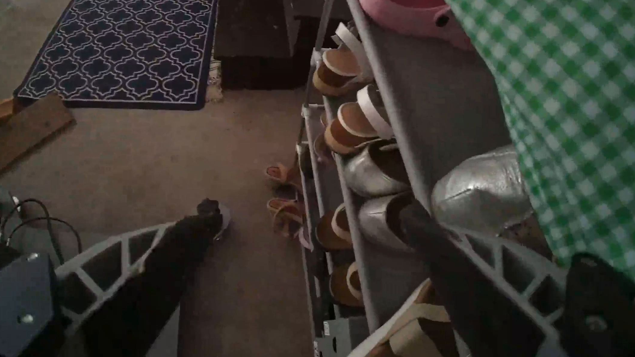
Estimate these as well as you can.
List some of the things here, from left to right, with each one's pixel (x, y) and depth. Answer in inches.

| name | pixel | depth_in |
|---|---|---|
| beige wedge sandal | [355, 124] | 15.4 |
| silver shoe | [379, 170] | 14.5 |
| silver shoe | [379, 220] | 13.8 |
| silver shoe | [486, 193] | 7.0 |

